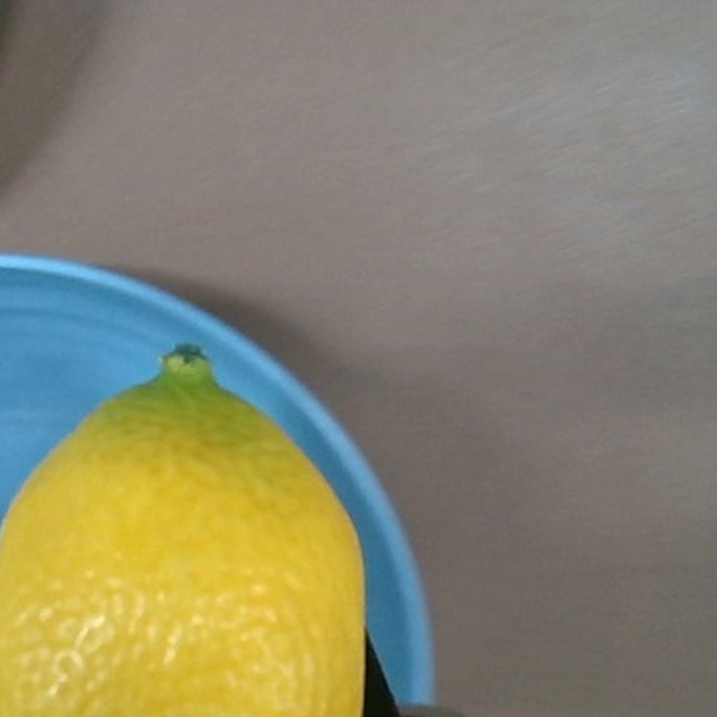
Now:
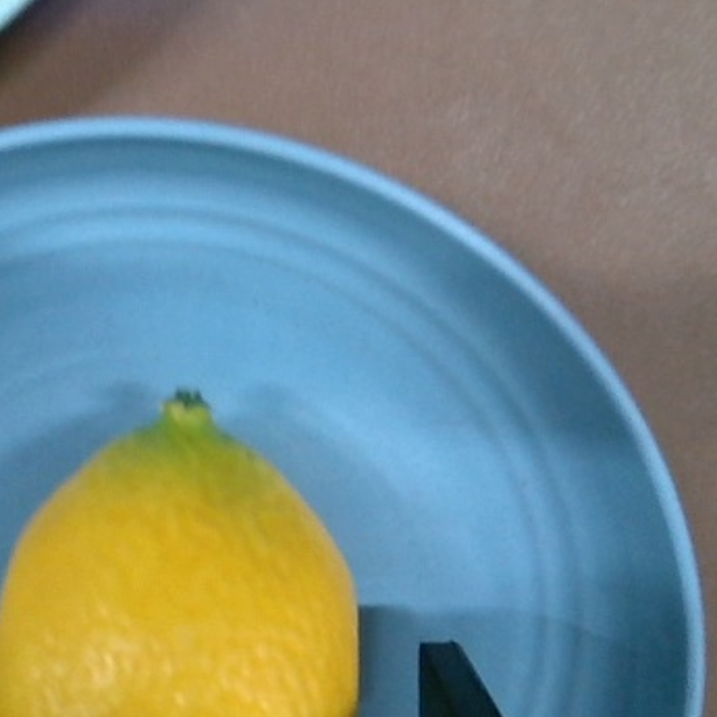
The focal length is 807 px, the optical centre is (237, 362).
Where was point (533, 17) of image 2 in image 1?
[281, 147]
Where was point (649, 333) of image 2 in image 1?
[392, 382]
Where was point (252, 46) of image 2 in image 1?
[74, 177]
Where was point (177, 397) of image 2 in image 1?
moved
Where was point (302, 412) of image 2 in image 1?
hidden
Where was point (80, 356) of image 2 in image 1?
out of view
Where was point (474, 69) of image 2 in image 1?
[241, 187]
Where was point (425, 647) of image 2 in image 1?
on the gripper
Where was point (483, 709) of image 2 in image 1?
on the gripper
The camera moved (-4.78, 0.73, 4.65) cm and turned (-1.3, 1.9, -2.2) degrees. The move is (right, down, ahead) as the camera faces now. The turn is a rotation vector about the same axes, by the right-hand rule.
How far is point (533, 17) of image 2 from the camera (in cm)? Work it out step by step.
In image 1: (281, 147)
Lens distortion: small
Without the rotation = (281, 147) rotated by (1.3, -1.9, 2.2) degrees = (263, 129)
Shift in x = 263 - 533 = -270 px
Pixels from centre = 263 - 237 = 26 px
Depth = (focal length * move right - pixels from centre * move ahead) / shift = (807 * (-4.78) - 26 * 4.65) / (-270) = (-3857.46 - 120.9) / (-270) = -3978.36 / (-270) = 14.7 cm
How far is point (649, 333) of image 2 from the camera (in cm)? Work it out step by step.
In image 1: (392, 382)
Lens distortion: small
Without the rotation = (392, 382) rotated by (1.3, -1.9, 2.2) degrees = (364, 369)
Shift in x = 364 - 649 = -285 px
Pixels from centre = 364 - 237 = 127 px
Depth = (focal length * move right - pixels from centre * move ahead) / shift = (807 * (-4.78) - 127 * 4.65) / (-285) = (-3857.46 - 590.55) / (-285) = -4448.01 / (-285) = 15.6 cm
